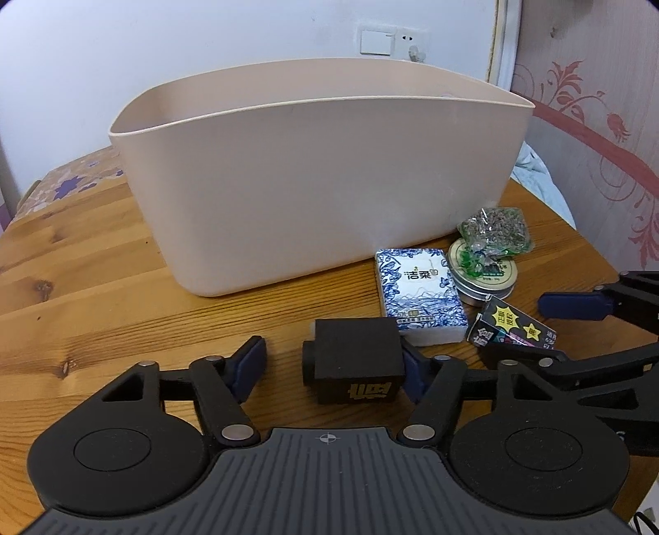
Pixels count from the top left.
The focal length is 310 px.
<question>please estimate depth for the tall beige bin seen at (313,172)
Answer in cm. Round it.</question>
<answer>14 cm.</answer>
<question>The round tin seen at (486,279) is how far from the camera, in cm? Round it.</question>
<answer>18 cm.</answer>
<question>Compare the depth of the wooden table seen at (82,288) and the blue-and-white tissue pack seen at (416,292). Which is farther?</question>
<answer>The wooden table.</answer>
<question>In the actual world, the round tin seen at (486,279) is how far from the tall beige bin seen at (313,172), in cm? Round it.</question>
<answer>12 cm.</answer>
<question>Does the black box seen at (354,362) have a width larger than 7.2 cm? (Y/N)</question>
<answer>N.</answer>
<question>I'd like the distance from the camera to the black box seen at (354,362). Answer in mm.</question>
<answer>121 mm.</answer>
